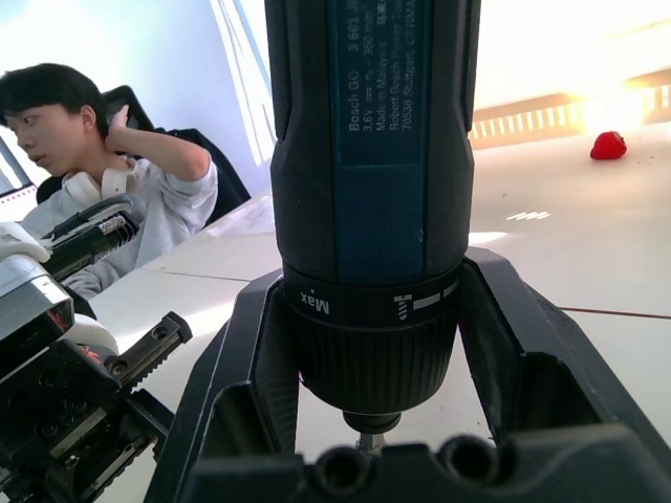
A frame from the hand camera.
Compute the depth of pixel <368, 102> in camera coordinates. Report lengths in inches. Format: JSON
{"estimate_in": 2.4}
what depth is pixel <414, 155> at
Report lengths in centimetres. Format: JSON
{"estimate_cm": 6.4}
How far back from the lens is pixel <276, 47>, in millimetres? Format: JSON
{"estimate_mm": 65}
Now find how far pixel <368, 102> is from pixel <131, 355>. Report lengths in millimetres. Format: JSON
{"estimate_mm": 139}
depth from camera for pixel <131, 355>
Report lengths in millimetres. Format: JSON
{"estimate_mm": 154}
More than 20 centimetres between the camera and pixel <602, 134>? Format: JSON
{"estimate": true}
